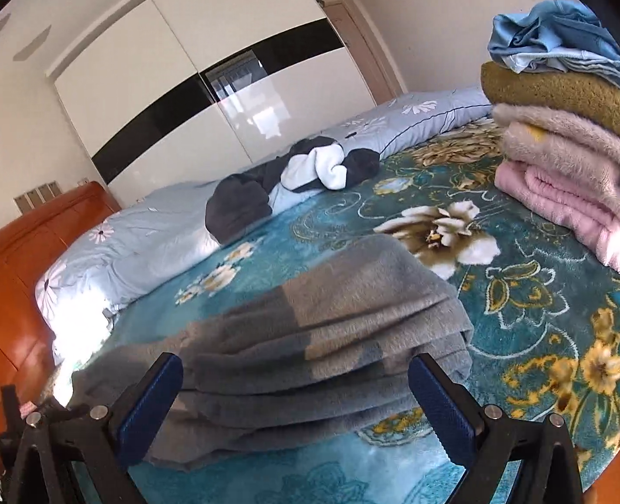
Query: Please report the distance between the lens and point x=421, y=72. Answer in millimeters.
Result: Depth: 2336 mm.
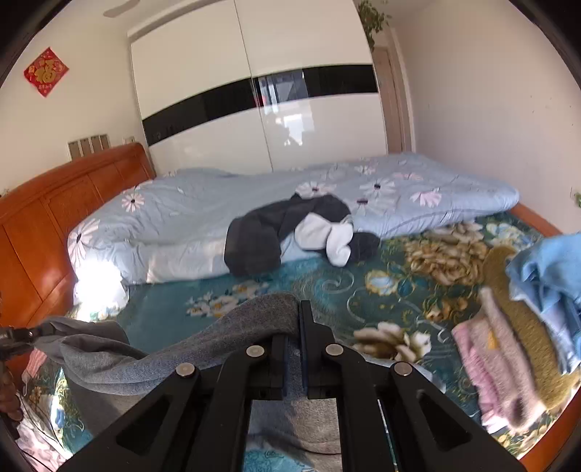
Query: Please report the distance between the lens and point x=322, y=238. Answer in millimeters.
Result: Depth: 533 mm.
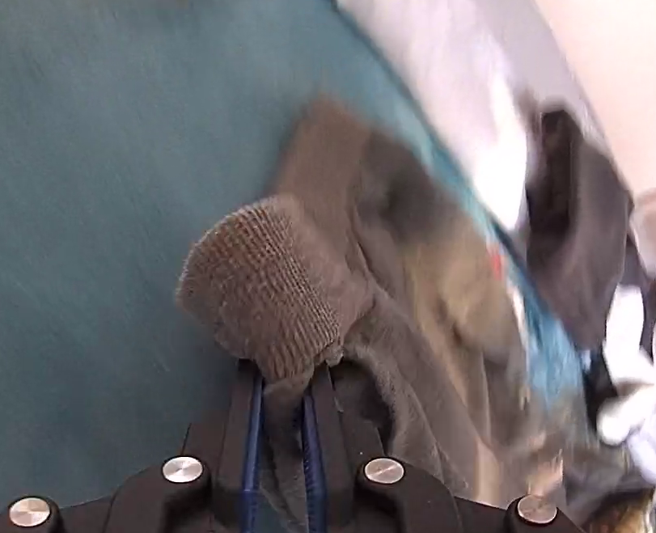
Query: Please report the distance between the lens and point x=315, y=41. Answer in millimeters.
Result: Depth: 329 mm.
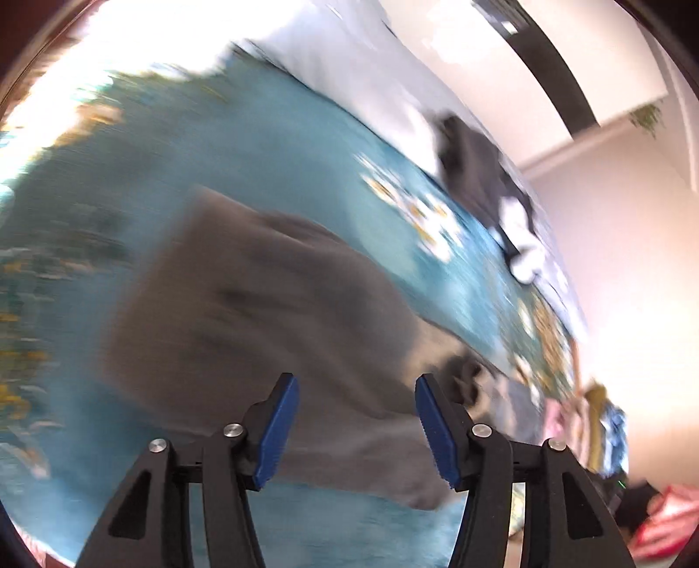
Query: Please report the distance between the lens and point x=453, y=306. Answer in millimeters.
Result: Depth: 360 mm.
